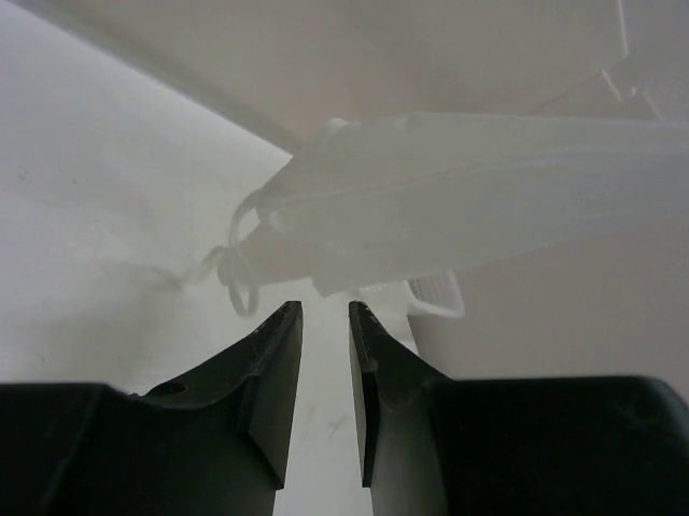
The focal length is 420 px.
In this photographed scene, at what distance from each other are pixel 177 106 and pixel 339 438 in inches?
19.50

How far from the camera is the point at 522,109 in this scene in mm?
813

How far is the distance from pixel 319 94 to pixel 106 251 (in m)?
0.42

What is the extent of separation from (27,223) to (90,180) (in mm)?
83

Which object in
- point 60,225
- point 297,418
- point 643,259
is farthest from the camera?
point 643,259

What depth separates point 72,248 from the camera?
1.236 ft

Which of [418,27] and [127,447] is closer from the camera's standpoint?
[127,447]

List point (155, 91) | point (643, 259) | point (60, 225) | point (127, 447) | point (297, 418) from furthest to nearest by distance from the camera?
point (643, 259), point (155, 91), point (297, 418), point (60, 225), point (127, 447)

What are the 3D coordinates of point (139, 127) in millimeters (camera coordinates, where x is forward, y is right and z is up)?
(497, -235, 163)

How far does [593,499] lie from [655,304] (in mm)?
799

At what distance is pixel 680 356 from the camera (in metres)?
0.62

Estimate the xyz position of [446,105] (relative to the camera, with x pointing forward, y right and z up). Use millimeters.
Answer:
(758, 199, 287)

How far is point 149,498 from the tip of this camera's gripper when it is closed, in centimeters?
10.7

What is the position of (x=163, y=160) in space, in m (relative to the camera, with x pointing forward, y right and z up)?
(0.505, -0.210, 0.125)

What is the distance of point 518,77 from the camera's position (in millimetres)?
729

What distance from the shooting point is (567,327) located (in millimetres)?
731

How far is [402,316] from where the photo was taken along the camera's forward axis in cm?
84.4

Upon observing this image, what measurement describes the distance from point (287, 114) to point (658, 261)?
2.125 feet

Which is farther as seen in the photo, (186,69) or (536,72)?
(536,72)

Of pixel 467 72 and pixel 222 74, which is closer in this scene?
pixel 222 74

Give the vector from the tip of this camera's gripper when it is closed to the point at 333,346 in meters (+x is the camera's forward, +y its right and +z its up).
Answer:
(0.475, 0.000, -0.106)

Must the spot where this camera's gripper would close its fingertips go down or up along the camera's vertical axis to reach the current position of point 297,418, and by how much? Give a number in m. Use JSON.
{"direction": "down", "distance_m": 0.172}

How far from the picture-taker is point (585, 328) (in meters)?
0.71

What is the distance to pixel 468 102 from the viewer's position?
764mm

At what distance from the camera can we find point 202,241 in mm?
504

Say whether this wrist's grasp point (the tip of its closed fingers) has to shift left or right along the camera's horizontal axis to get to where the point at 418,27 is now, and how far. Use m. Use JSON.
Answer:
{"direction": "right", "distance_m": 0.121}

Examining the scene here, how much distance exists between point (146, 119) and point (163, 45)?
0.11m
